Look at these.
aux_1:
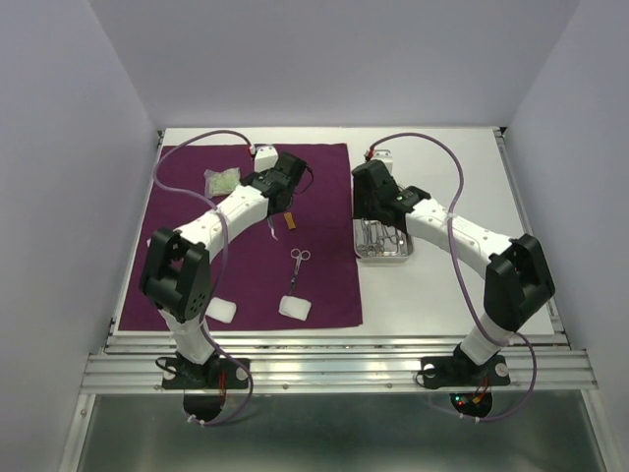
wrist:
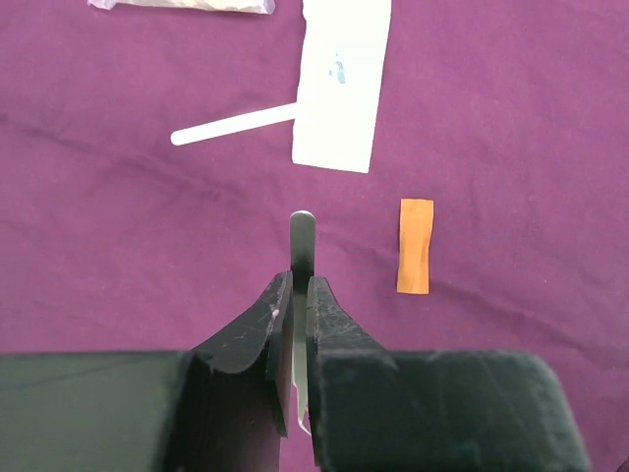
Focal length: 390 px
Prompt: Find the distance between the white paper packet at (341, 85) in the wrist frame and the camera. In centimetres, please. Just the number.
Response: 23.8

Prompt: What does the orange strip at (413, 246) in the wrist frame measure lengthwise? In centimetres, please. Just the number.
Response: 6.1

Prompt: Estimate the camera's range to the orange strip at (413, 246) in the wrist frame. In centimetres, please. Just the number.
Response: 24.7

